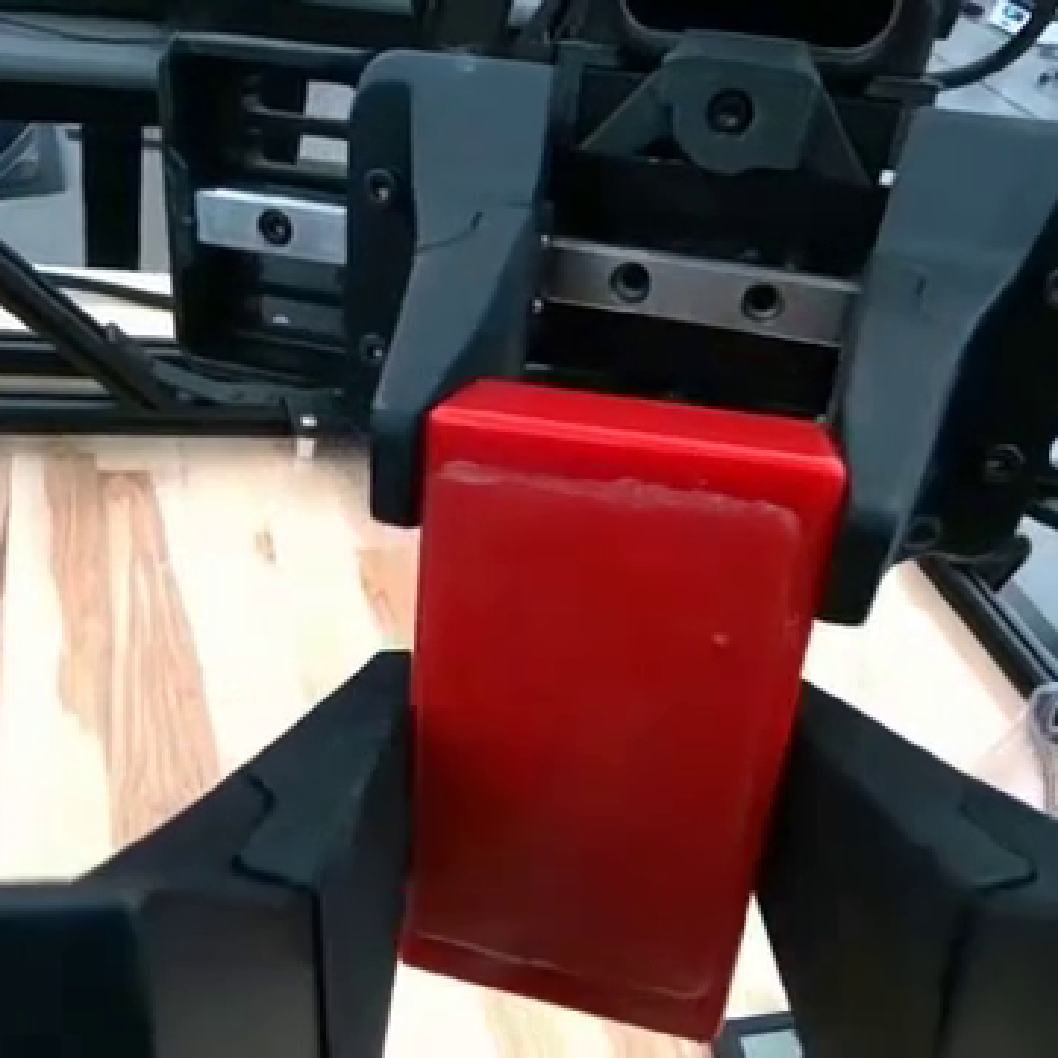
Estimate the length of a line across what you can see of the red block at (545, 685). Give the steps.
Physical span ≈ 3.4 cm
Endpoints: (415, 657), (785, 738)
Span in the image = √((785 - 415)² + (738 - 657)²) = 379 px
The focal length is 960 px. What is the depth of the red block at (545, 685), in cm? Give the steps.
Distance = focal length × physical span / span in the image = 960 × 3.4 / 379 = 8.6 cm
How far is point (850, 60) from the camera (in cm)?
14.3
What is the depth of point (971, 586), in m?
0.649
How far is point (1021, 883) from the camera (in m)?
0.059
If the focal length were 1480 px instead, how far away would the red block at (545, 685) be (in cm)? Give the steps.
Distance = focal length × physical span / span in the image = 1480 × 3.4 / 379 = 13.3 cm
